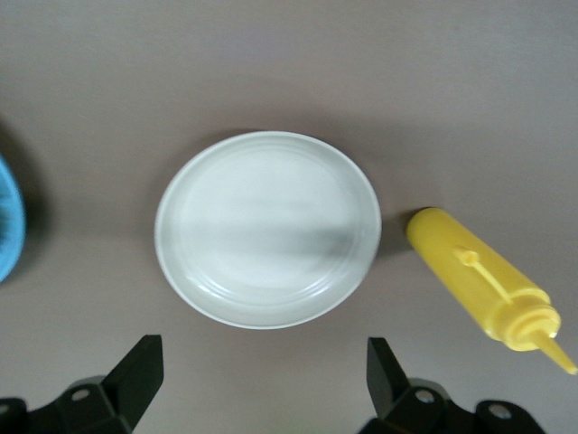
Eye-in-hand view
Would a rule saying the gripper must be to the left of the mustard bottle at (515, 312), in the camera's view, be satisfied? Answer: yes
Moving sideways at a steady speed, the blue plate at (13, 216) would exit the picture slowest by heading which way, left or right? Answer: right
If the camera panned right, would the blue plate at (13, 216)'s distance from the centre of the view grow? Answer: yes
